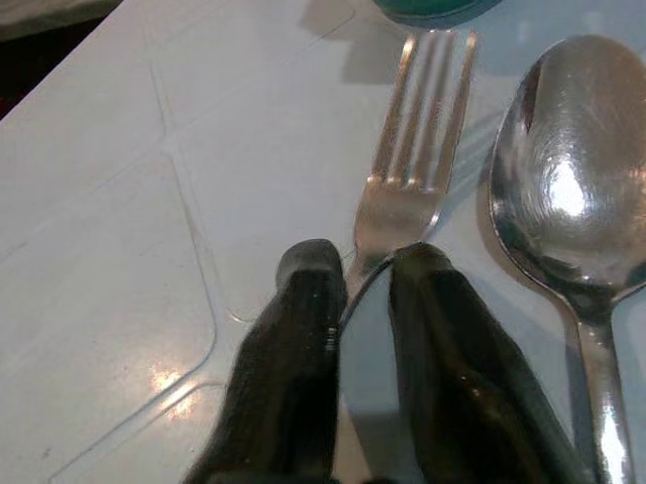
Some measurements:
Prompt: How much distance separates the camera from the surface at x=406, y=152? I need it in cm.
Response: The depth is 12.1 centimeters.

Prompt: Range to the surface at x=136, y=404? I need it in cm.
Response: Estimated at 10.9 centimeters.

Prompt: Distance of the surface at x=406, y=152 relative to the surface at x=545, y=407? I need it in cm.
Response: I get 7.8 centimeters.

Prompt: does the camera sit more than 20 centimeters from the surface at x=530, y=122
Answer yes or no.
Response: No

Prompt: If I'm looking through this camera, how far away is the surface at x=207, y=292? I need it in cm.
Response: Depth: 12.3 centimeters.

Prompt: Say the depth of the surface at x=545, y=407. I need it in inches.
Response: The surface at x=545, y=407 sits about 2.5 inches away.

